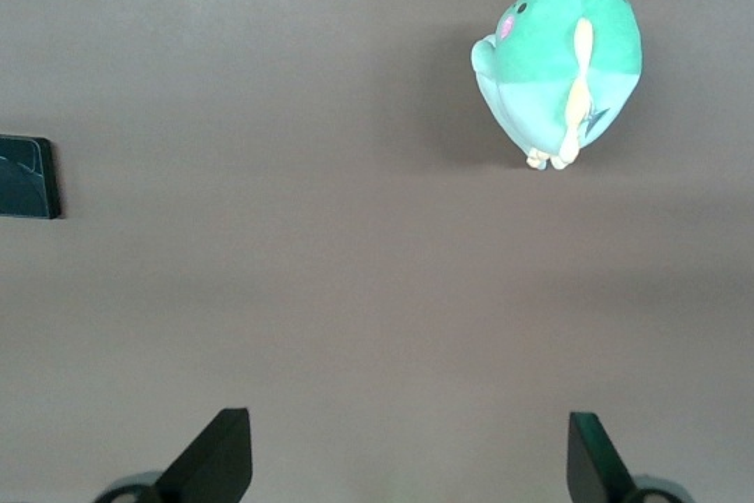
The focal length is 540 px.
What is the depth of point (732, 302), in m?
0.585
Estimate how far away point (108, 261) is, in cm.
58.7
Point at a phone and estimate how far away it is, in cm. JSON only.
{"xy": [25, 176], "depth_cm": 54.8}
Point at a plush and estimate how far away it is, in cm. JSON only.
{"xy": [559, 59], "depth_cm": 35.0}
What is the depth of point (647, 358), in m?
0.605
